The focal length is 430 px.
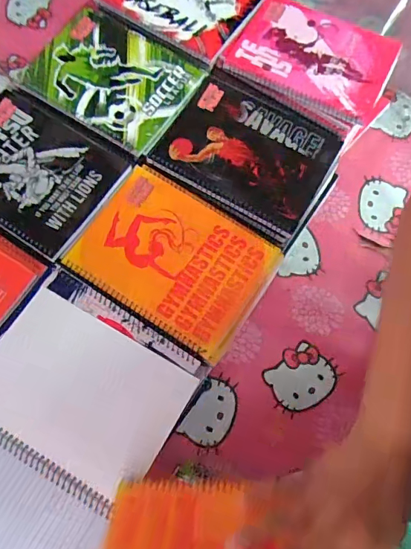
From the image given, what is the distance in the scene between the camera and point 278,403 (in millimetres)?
529

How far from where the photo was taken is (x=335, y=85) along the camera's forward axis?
1.838 ft

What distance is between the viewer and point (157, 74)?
0.562 metres

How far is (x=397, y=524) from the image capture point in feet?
1.058

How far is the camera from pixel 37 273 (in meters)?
0.484

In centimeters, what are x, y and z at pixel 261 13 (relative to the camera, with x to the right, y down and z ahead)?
(7.7, -35.6, 59.2)

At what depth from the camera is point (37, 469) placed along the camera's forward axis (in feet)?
1.381

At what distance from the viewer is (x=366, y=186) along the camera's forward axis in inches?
24.23

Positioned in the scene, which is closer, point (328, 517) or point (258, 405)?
point (328, 517)

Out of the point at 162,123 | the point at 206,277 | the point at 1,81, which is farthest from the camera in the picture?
the point at 1,81

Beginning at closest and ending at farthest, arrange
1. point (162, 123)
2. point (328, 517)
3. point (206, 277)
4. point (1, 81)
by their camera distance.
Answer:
point (328, 517) < point (206, 277) < point (162, 123) < point (1, 81)

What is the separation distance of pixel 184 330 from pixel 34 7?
1.900 ft

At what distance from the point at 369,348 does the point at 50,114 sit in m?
0.494

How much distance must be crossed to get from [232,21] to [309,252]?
32.6cm

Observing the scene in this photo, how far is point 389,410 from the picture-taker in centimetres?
35.2

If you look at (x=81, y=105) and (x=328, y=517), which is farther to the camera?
(x=81, y=105)

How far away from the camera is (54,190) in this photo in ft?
1.683

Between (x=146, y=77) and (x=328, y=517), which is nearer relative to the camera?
(x=328, y=517)

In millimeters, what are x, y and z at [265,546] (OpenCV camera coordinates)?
(46, 208, 329)

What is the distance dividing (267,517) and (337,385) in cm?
22.7

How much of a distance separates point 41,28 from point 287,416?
2.230 feet

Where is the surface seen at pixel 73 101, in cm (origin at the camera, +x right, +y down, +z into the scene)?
(-16.4, -21.5, 54.4)

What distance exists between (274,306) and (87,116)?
335 millimetres
